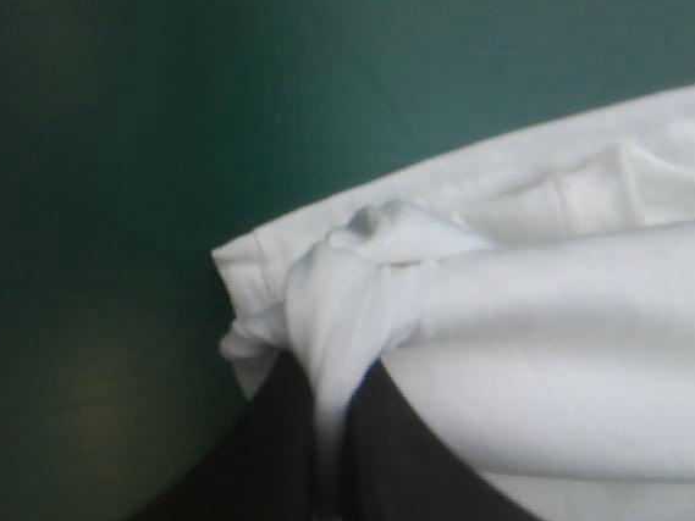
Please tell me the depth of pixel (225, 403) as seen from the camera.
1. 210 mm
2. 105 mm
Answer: 1. 210 mm
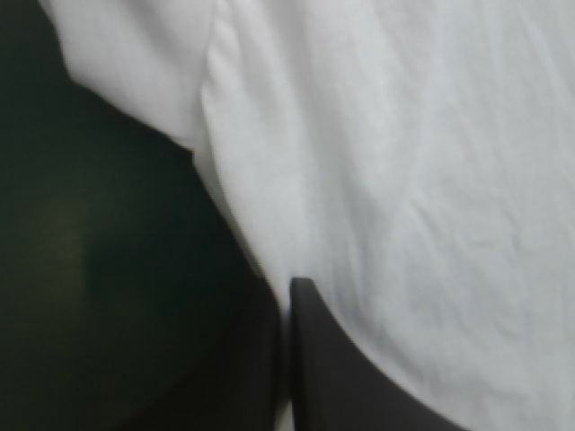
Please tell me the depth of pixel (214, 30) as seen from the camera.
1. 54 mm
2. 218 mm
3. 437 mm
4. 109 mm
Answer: 4. 109 mm
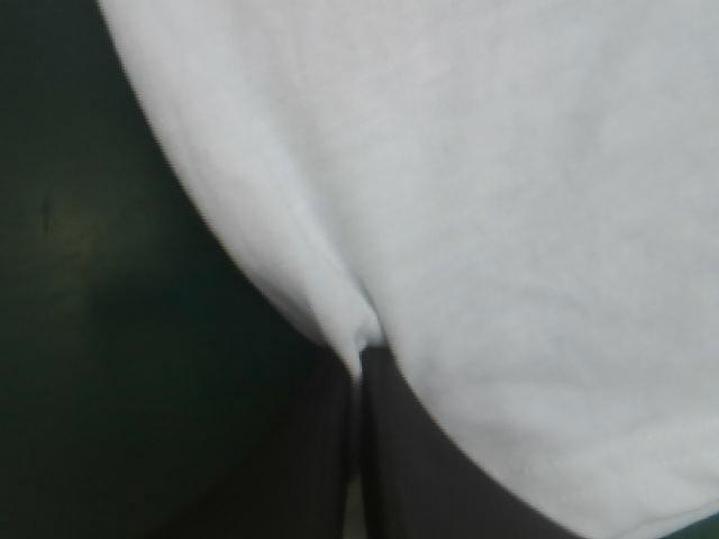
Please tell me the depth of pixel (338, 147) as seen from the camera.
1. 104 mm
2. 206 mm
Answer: 1. 104 mm
